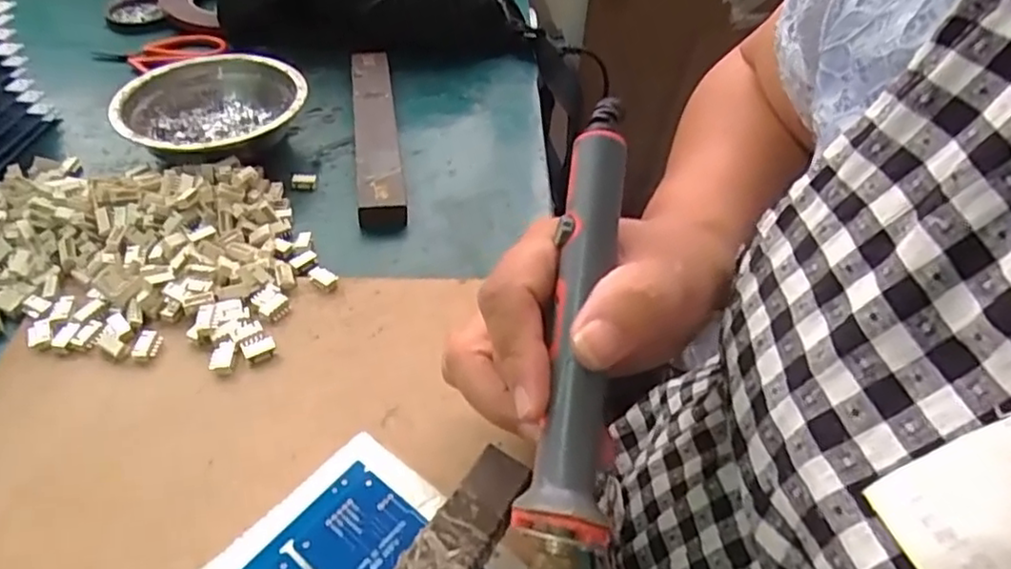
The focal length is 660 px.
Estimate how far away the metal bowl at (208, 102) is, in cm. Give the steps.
Edge pixels: (108, 120), (308, 94)
Real span: about 14.1 cm
Apparent span = sqrt((308 - 108)^2 + (120 - 94)^2) = 202 px
Depth = focal length * real span / apparent span = 660 * 14.1 / 202 = 46.1 cm
